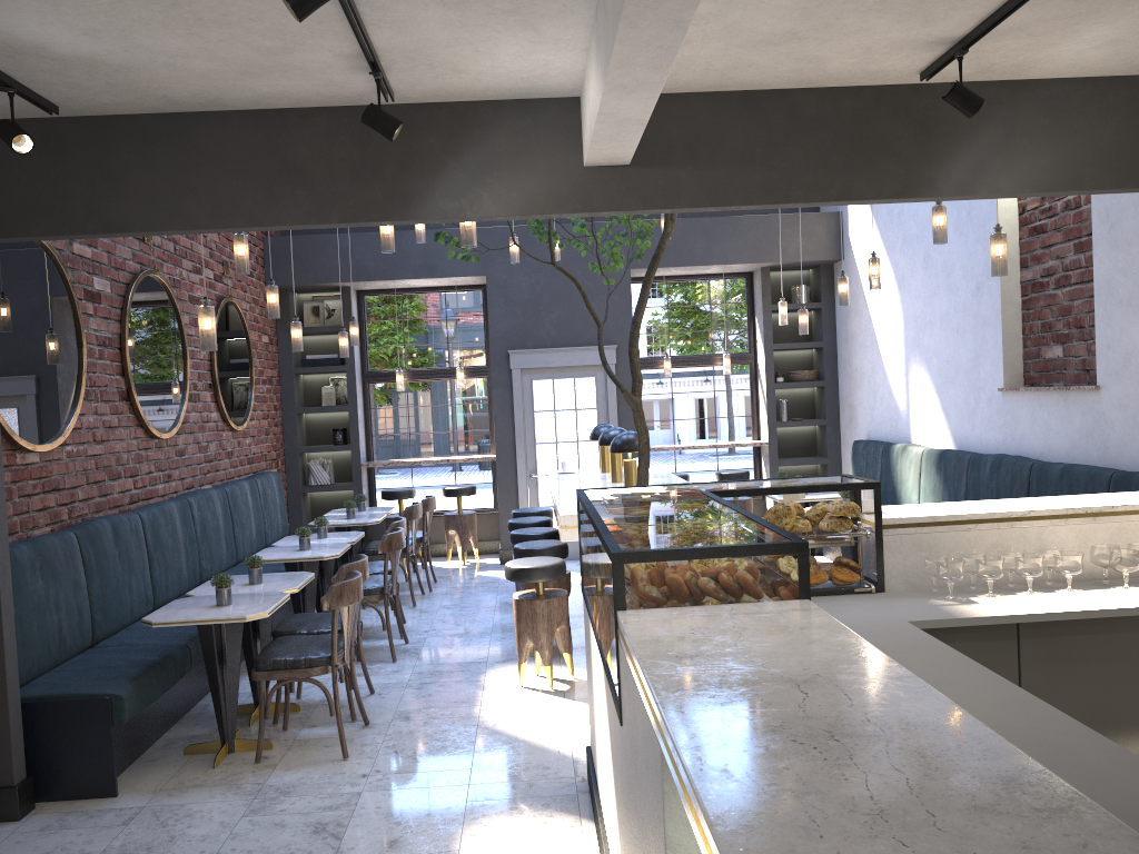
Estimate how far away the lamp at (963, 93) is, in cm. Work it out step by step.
Opposite edges: (956, 58), (979, 109)
Real size ≈ 22.1 cm
Apparent size = √((979 − 956)² + (109 − 58)²) = 56 px
Focal length ≈ 990 px
Depth = focal length × real size / apparent size = 990 × 22.1 / 56 = 390.7 cm
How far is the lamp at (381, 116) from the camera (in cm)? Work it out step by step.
Opposite edges: (375, 76), (393, 140)
Real size ≈ 25.4 cm
Apparent size = √((393 − 375)² + (140 − 76)²) = 66 px
Depth = focal length × real size / apparent size = 990 × 25.4 / 66 = 381.0 cm
